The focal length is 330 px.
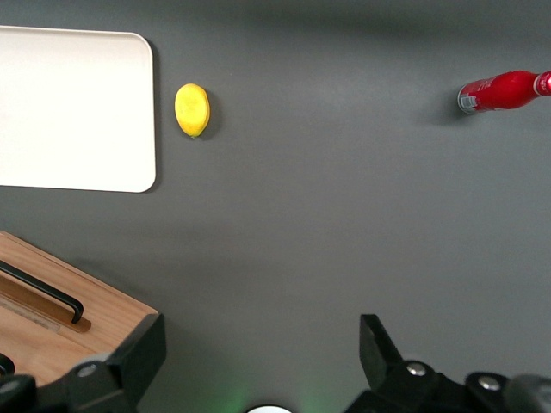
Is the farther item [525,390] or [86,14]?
[86,14]

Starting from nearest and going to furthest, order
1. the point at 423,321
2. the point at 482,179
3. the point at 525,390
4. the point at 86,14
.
the point at 525,390 → the point at 86,14 → the point at 482,179 → the point at 423,321

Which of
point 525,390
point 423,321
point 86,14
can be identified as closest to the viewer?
point 525,390

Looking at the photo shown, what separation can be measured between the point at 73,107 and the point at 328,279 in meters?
0.56

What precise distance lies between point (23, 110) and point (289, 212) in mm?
508

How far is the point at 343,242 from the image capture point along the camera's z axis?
636 millimetres

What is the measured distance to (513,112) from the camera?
1.925 ft

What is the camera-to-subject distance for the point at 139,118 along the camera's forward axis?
587mm

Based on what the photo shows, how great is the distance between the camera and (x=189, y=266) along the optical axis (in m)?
0.65

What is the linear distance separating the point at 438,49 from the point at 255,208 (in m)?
0.42

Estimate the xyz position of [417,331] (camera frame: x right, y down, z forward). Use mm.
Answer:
(284, 256, 676)

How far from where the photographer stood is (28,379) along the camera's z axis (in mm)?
94

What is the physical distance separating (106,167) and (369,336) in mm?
608

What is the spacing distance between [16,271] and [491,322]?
869mm

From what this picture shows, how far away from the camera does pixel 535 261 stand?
2.116 ft

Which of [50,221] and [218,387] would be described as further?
[218,387]

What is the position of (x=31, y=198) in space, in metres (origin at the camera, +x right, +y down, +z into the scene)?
(-0.465, -0.016, 0.616)

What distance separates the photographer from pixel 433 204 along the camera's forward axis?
0.62m

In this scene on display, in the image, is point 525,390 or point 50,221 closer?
point 525,390

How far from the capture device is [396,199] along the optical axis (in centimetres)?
61.9

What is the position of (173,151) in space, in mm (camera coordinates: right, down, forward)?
(-192, -100, 600)

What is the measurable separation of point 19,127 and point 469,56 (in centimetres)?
80.3

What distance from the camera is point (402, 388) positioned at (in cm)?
8.6
